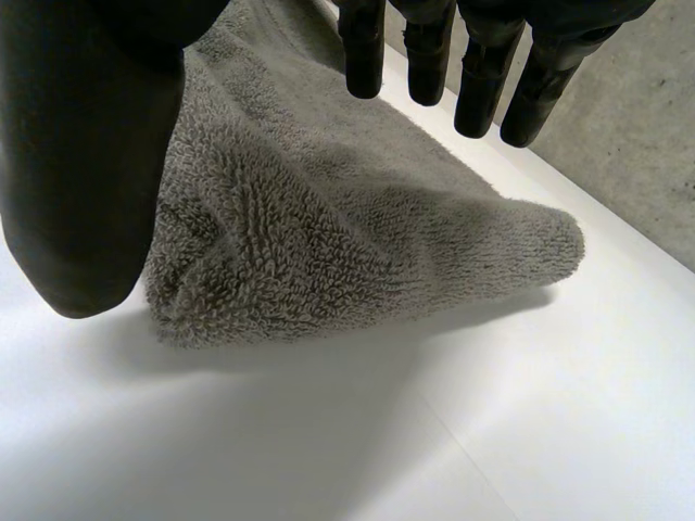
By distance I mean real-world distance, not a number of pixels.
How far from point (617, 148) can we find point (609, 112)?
49 millimetres

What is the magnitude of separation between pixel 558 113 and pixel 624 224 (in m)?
0.182

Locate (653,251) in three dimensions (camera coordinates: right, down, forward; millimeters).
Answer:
(371, -7, 507)

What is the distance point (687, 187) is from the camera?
51.7 centimetres

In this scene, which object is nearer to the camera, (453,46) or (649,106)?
(649,106)

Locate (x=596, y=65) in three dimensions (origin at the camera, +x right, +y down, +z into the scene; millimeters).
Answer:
(340, -257, 569)

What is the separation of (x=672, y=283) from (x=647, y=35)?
0.319 metres

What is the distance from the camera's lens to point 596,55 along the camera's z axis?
568 mm

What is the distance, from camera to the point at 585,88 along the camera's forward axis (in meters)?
0.580

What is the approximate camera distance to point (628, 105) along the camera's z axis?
549 mm

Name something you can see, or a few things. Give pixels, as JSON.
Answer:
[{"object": "towel", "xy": [325, 239]}]

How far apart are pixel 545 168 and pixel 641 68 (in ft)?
0.525

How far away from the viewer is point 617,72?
1.814 feet

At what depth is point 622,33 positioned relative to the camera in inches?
21.44

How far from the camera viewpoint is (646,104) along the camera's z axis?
1.758ft

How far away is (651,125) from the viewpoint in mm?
535

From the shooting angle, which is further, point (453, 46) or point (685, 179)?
point (453, 46)
